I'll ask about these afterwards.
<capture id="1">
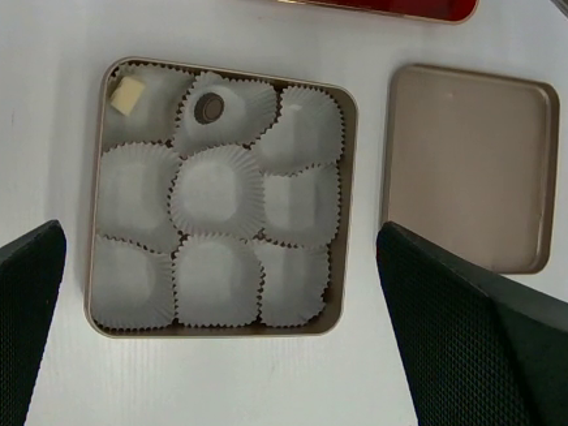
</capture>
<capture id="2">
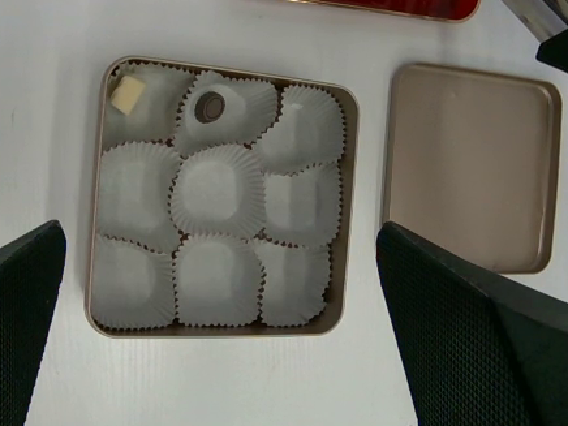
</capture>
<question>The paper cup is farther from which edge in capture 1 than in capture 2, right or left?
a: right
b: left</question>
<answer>a</answer>
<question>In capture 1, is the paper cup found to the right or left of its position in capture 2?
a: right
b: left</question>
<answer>b</answer>
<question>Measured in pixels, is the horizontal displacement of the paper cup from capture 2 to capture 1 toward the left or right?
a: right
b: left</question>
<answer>b</answer>
